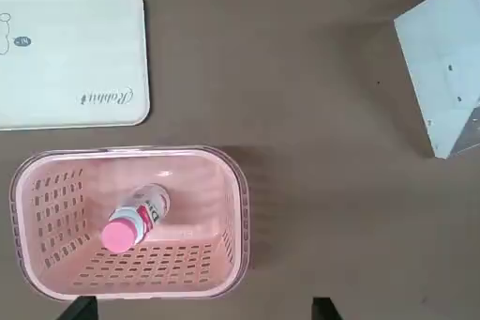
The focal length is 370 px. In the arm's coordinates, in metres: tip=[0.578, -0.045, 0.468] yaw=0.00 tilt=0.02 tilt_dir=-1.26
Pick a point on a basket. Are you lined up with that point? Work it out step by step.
Basket: pixel (128, 278)
Spot straight below the gripper: (225, 174)
Gap right in the image ~ -0.138 m
Gap up in the image ~ -0.135 m
Image right, in the arm's axes = (cos(yaw), sin(yaw)) = (cos(0.00), sin(0.00)) = (1.000, 0.000)
Image up, in the arm's axes = (-sin(yaw), cos(yaw)) = (0.000, 1.000)
Move = gap right * image right + gap up * image up = -0.138 * (1.000, 0.000) + (-0.135) * (0.000, 1.000) = (-0.138, -0.135) m
New position = tip + move = (0.578, -0.045) + (-0.138, -0.135) = (0.440, -0.180) m
Distance to move = sqrt((-0.138)**2 + (-0.135)**2) = 0.193 m
Lined up (within 0.02 m)? 0.193 >= 0.02, so no
